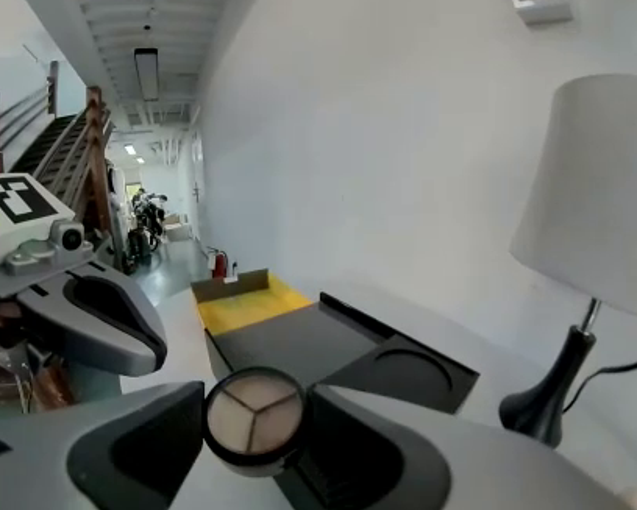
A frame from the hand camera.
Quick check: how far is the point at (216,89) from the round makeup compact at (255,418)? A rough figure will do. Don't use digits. Two hundred forty-five centimetres.
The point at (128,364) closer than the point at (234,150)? Yes.
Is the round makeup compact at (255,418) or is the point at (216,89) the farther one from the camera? The point at (216,89).
